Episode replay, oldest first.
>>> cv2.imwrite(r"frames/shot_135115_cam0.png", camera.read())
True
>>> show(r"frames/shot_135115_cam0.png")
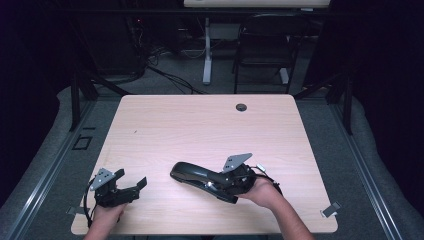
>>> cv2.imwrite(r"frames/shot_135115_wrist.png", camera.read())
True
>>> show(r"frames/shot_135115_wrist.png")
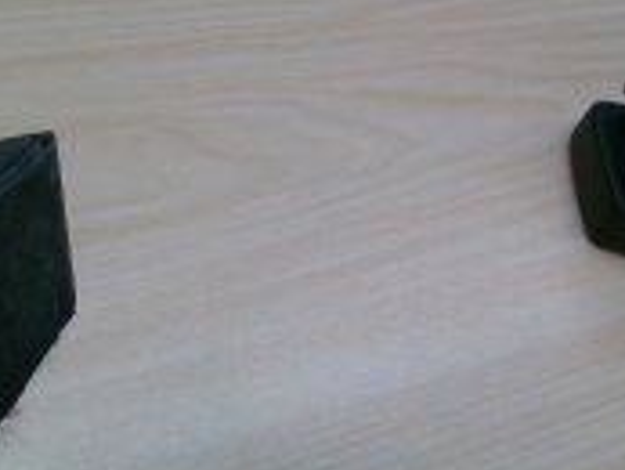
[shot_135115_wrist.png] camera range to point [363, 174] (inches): 8.2
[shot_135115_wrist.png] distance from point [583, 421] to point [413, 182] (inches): 2.9
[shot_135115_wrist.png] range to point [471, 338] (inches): 7.1
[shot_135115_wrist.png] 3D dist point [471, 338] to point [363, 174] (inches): 2.1
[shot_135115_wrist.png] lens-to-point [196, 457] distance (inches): 6.1
